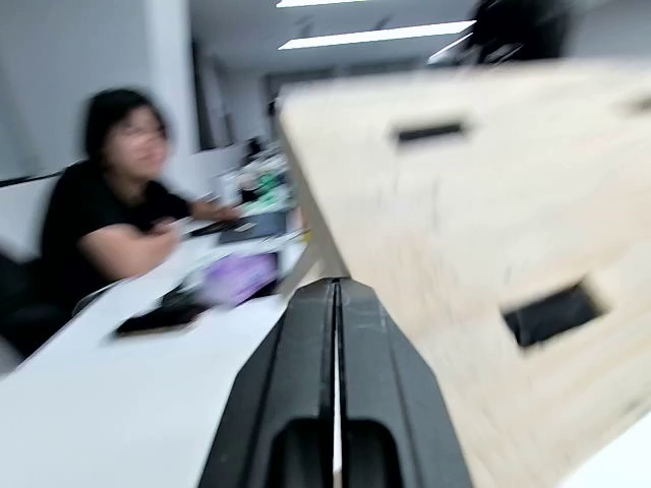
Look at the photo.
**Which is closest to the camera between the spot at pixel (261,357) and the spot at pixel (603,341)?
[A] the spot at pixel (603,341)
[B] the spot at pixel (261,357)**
[B]

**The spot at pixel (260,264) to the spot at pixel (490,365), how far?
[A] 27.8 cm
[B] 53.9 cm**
[B]

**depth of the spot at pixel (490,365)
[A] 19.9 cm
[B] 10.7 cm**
[B]

